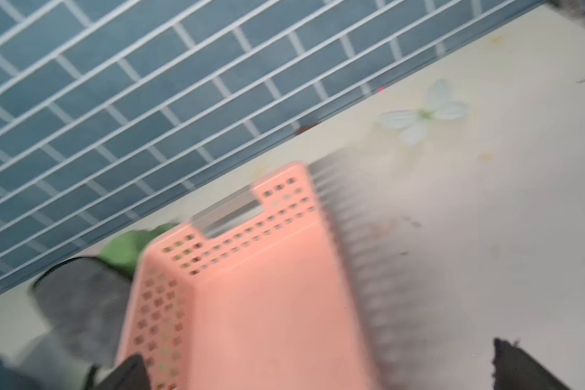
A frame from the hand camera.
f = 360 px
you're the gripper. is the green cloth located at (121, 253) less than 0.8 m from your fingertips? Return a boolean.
True
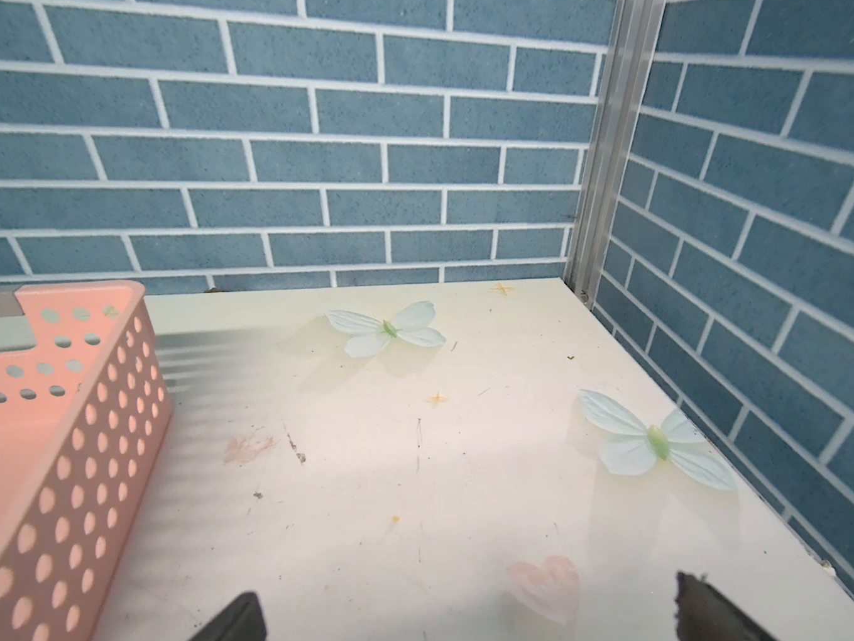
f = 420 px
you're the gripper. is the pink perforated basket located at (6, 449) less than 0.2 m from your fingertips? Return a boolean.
False
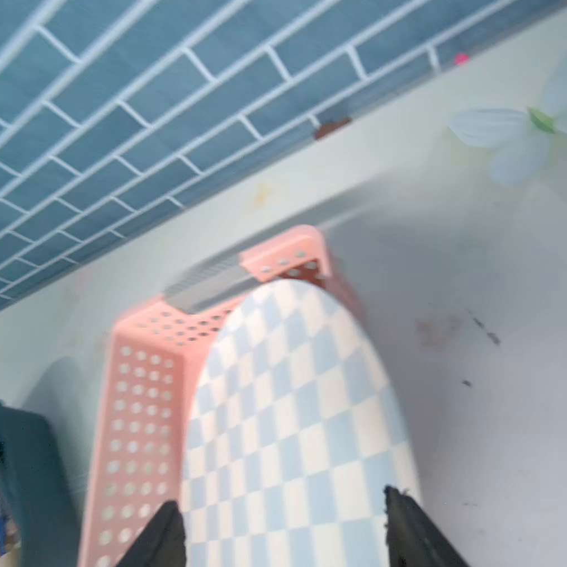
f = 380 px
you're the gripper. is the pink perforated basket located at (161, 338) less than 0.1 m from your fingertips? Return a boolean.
False
